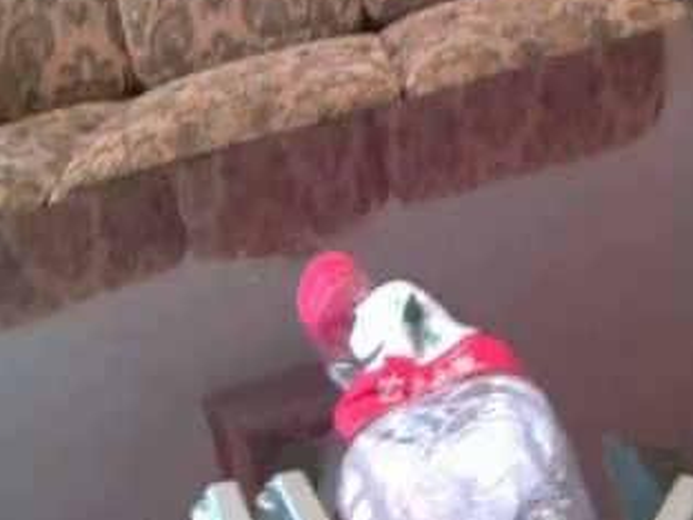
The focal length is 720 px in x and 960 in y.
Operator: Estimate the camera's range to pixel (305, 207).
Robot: 0.61 m
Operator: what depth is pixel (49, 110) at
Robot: 1.61 m
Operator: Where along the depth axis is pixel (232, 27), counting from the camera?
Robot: 1.61 m
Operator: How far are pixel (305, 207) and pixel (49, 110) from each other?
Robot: 1.18 m
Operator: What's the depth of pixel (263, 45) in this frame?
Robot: 1.61 m
